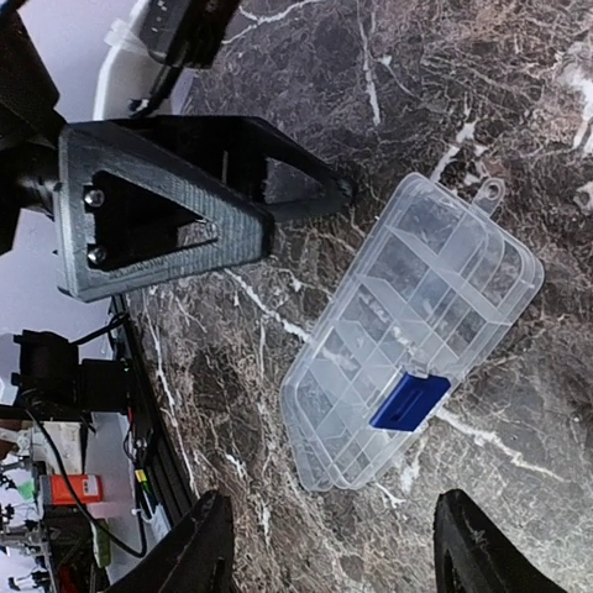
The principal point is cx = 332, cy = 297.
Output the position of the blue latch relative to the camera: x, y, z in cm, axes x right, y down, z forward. 2.6, 3.5, 13.8
